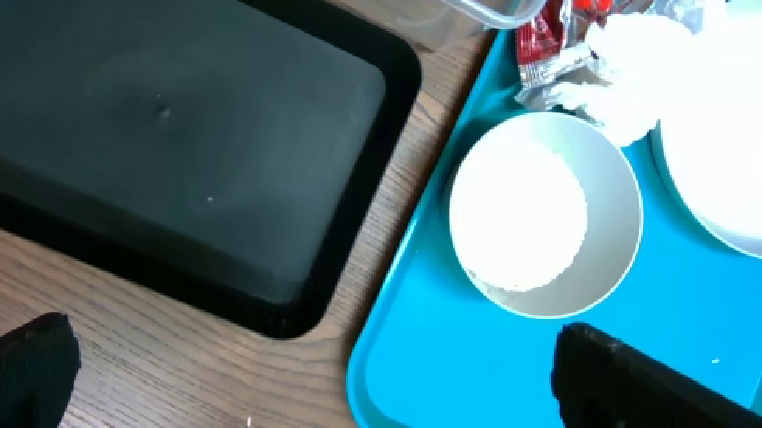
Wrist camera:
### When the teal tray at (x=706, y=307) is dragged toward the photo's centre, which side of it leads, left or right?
left

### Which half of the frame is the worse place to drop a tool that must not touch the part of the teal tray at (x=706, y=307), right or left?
right

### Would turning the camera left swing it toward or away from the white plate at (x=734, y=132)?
away from

